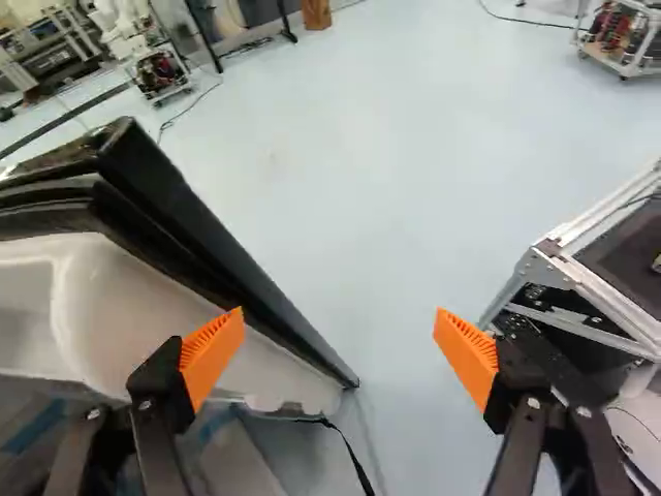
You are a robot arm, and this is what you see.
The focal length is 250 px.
How much further from the camera does the point at column 256, row 40 appear to be than the point at column 231, row 347 in metres?

2.68 meters farther.

How much further from the camera does the point at column 408, row 115 appear to be than the point at column 235, row 417 in metres?

0.87 meters farther.

How much further from the camera does the point at column 249, row 207 appear to be than the point at column 467, row 456 in metres?

0.68 meters farther.

